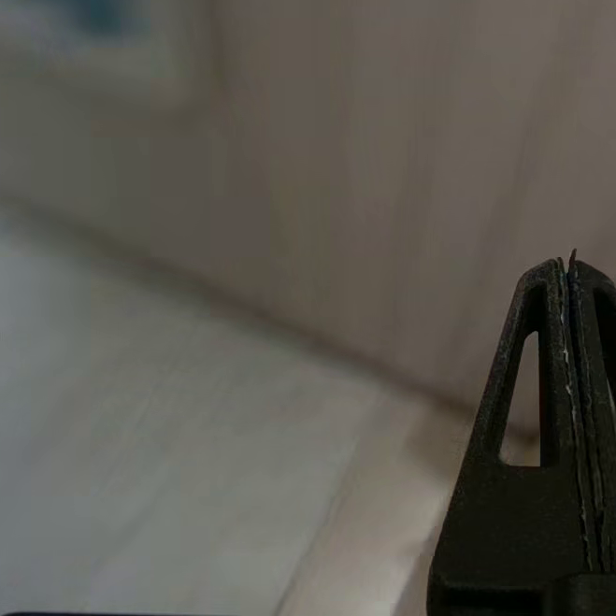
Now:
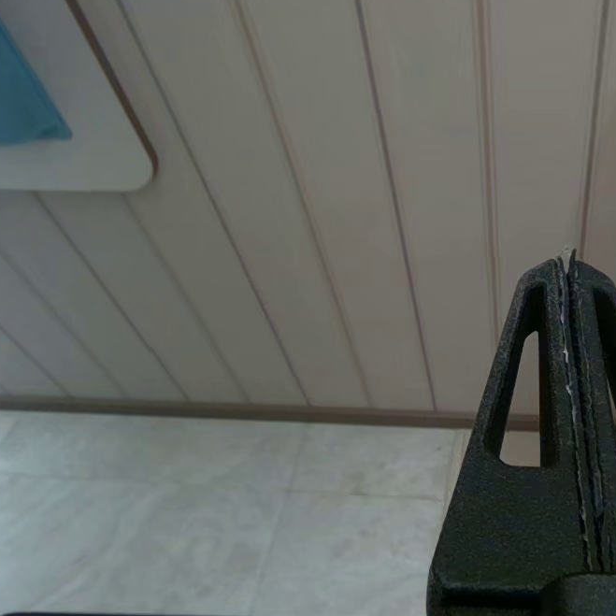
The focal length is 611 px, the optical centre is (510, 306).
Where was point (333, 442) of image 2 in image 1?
[281, 362]
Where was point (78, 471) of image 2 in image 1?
[41, 300]
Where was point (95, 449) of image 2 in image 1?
[63, 285]
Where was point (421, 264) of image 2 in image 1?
[415, 266]
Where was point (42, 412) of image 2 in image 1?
[21, 229]
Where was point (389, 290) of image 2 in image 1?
[379, 273]
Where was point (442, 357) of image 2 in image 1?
[404, 337]
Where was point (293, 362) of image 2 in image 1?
[271, 287]
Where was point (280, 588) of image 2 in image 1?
[194, 476]
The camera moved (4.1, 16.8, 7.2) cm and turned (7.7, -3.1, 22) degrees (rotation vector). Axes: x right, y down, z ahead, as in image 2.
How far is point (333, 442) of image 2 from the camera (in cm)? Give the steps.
Match in image 1: (281, 362)
Lens distortion: small
With the camera's turn undone = (281, 362) rotated by (-7.7, 3.1, -22) degrees = (364, 520)
Parallax in y = 520 − 442 = 78 px
Pixels from centre = 520 − 306 = 214 px
Depth = (focal length × move down − pixels from centre × move ahead) ÷ parallax = (611 × 16.8 − 214 × 7.2) ÷ 78 = (10264.8 − 1540.8) ÷ 78 = 8724 ÷ 78 = 111.8 cm
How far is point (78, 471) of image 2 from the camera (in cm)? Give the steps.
Match in image 1: (41, 300)
Lens distortion: small
With the camera's turn undone = (41, 300) rotated by (-7.7, 3.1, -22) degrees = (126, 548)
Parallax in y = 548 − 471 = 77 px
Pixels from centre = 548 − 306 = 242 px
Depth = (focal length × move down − pixels from centre × move ahead) ÷ parallax = (611 × 16.8 − 242 × 7.2) ÷ 77 = (10264.8 − 1742.4) ÷ 77 = 8522.4 ÷ 77 = 110.7 cm
